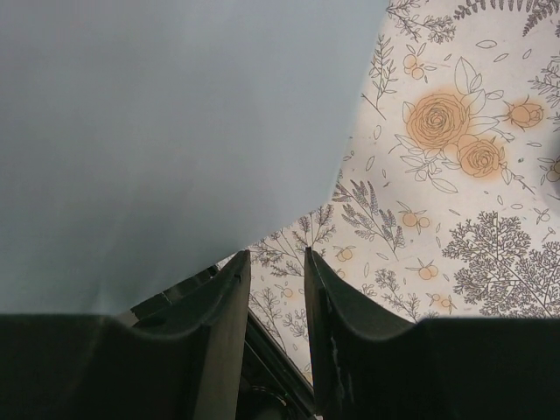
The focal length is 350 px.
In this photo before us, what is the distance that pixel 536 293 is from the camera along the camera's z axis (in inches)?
10.29

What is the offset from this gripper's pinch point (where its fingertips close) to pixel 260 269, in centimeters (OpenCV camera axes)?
(-1.8, 3.4, 18.0)

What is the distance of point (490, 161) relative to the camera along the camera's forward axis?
0.249 meters

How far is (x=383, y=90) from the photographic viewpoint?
26.0 cm

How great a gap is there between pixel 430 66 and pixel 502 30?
0.157ft

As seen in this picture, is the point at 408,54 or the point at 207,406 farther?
the point at 408,54

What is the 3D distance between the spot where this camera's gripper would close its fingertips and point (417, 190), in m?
0.167

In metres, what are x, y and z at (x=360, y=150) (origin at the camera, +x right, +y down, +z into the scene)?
(0.065, -0.050, 0.275)

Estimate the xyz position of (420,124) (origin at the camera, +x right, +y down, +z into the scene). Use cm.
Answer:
(10.5, -6.7, 25.8)

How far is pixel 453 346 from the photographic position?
0.032 metres

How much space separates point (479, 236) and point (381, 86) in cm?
13.9

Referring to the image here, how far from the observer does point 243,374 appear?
14.01 inches

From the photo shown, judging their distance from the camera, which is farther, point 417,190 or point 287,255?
point 287,255

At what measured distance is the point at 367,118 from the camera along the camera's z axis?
0.268 m

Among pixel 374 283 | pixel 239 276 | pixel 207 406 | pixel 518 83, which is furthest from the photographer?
pixel 374 283

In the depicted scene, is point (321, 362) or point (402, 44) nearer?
point (321, 362)

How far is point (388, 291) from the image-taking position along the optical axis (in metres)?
0.296

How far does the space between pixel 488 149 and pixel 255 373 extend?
11.75 inches

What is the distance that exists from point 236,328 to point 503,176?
238 mm

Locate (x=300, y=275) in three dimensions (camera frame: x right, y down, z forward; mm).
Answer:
(19, 57, 318)

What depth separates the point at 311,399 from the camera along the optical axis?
0.350 meters

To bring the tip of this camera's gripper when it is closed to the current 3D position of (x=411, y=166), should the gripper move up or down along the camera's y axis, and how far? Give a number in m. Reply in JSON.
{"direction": "up", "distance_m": 0.056}

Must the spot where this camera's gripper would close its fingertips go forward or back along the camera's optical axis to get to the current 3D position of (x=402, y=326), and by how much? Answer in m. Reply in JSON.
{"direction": "back", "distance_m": 0.079}

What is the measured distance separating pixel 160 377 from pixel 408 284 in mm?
274

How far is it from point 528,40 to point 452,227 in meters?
0.136

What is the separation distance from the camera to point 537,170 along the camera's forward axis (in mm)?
242

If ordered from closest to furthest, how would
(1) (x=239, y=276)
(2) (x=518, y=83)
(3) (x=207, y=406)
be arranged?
(3) (x=207, y=406) < (1) (x=239, y=276) < (2) (x=518, y=83)
